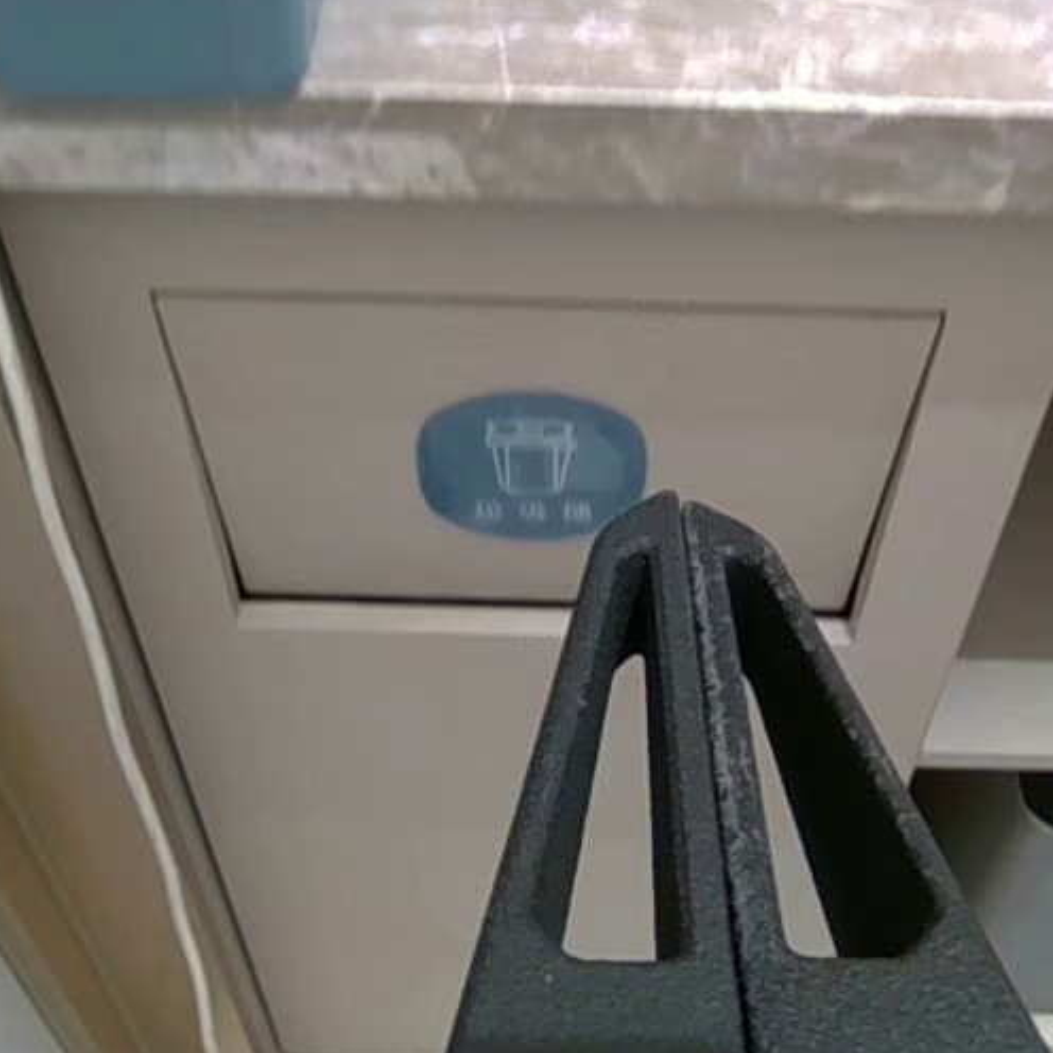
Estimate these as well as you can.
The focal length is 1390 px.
What's the blue oval bin sticker's width (metres)? Digits only.
=> 0.099
